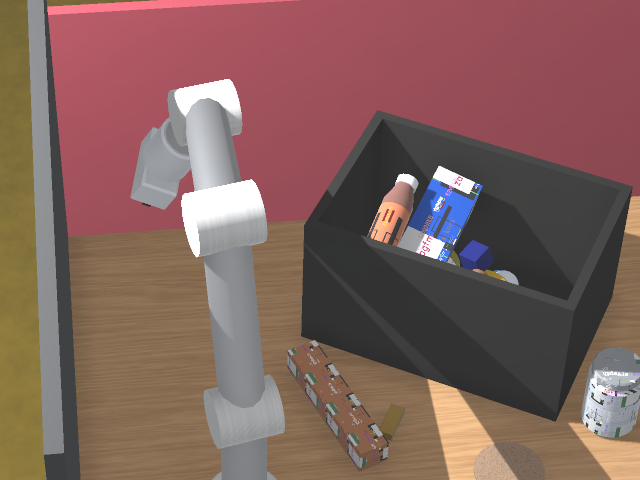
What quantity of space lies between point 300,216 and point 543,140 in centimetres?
41.8

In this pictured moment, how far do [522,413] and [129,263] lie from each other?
2.041 ft

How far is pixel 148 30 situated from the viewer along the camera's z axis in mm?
2931

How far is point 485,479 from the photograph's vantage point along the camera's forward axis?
8.534 feet

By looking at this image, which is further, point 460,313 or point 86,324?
point 86,324

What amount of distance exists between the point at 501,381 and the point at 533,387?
1.81 inches

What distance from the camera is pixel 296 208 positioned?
3.228 m

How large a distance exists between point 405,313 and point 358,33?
0.529 metres

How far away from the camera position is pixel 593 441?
2.658 m

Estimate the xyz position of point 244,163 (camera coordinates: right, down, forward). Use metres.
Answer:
(-0.121, -0.123, 3.143)

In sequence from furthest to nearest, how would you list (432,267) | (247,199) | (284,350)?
(284,350), (432,267), (247,199)

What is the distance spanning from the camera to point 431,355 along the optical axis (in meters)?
2.696

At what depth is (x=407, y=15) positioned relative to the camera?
9.756ft

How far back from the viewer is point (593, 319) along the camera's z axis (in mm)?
2731

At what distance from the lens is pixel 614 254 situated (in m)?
2.733

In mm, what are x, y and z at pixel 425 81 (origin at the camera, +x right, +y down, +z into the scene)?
(165, -248, 3071)
